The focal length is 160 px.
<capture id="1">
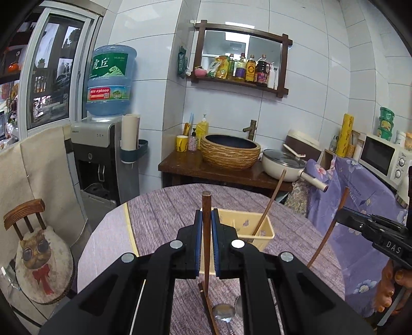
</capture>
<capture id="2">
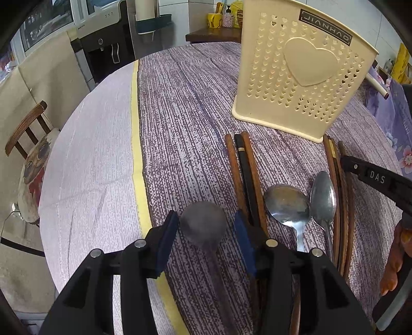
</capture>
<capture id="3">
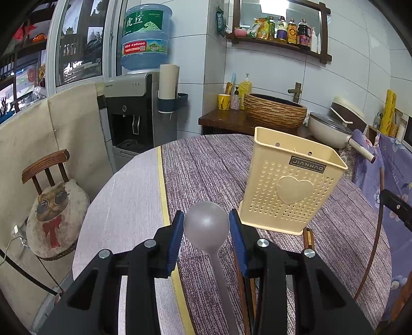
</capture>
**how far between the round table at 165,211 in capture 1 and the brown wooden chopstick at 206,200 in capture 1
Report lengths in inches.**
16.9

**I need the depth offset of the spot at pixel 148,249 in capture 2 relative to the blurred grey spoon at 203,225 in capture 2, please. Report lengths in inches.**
-1.7

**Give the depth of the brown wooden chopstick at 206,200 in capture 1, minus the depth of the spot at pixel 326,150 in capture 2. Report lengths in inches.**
-2.0

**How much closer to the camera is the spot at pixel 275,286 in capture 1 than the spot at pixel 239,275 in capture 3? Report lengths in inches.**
5.0

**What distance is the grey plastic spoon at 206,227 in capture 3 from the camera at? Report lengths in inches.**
4.3

